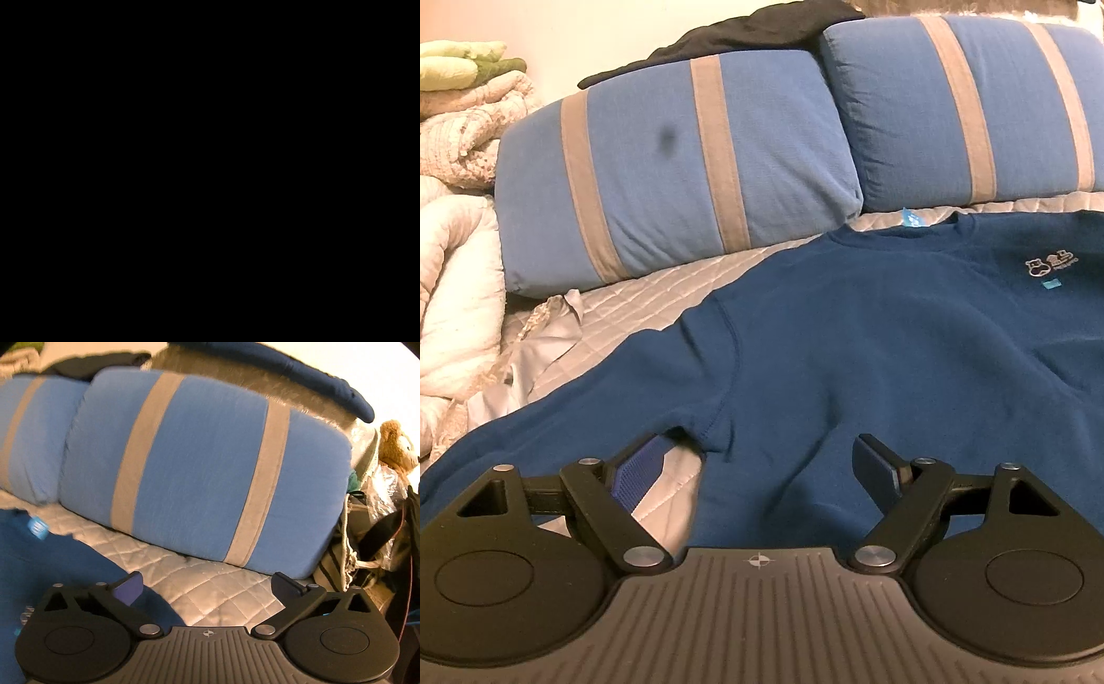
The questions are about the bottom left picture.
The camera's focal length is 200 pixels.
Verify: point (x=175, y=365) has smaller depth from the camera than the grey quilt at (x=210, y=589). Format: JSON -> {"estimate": false}
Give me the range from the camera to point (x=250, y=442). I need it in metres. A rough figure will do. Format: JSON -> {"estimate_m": 0.29}
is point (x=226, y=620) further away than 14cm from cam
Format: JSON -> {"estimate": true}
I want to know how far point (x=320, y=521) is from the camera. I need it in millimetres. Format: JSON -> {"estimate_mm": 327}
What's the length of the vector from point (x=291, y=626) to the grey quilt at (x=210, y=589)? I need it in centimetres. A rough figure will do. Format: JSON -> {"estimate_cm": 24}
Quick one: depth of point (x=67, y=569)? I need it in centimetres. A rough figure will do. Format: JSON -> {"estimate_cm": 23}
